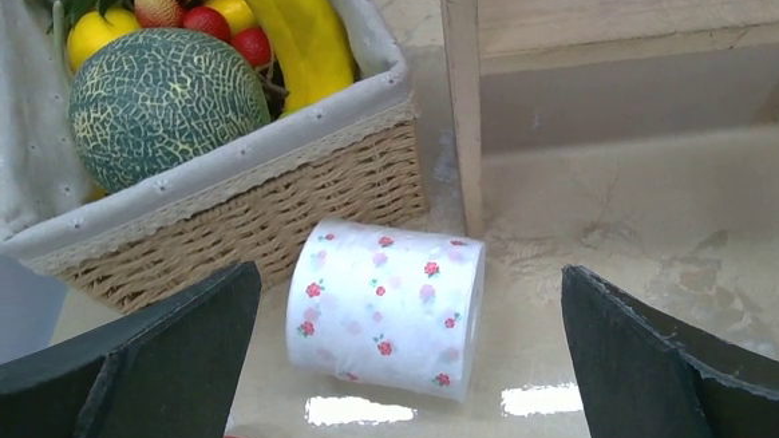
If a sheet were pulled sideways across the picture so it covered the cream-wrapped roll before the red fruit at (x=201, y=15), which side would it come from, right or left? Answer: right
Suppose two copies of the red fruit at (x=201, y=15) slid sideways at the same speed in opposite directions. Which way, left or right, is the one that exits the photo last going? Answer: right
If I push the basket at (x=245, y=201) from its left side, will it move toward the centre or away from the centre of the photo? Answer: toward the centre
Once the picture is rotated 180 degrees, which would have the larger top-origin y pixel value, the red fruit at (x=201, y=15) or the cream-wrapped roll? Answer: the red fruit
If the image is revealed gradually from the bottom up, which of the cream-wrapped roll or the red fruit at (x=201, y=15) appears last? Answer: the red fruit
